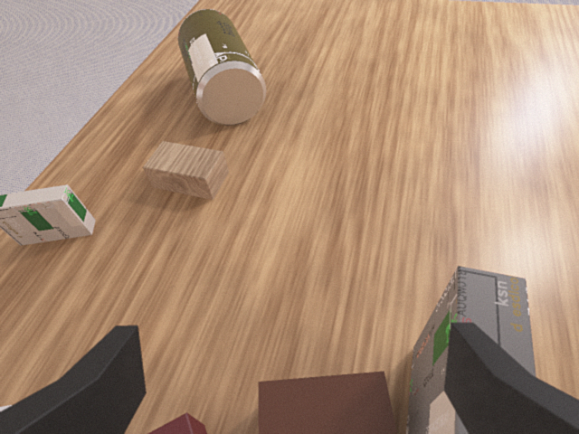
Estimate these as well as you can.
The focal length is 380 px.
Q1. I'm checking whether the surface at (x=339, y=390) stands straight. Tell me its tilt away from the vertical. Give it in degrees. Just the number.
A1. 90

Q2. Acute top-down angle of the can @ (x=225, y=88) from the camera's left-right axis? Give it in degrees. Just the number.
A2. 71

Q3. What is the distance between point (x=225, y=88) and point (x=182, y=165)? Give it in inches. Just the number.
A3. 3.4

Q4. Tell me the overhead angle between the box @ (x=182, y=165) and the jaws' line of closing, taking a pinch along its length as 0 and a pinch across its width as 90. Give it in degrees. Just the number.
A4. 18

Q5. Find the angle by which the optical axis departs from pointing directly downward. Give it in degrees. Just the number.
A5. 38

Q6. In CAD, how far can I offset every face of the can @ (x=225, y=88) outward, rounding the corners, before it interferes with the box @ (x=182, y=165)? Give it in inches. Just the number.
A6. 1.8

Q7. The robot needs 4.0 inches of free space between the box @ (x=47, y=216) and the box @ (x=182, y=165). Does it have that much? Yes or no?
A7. No

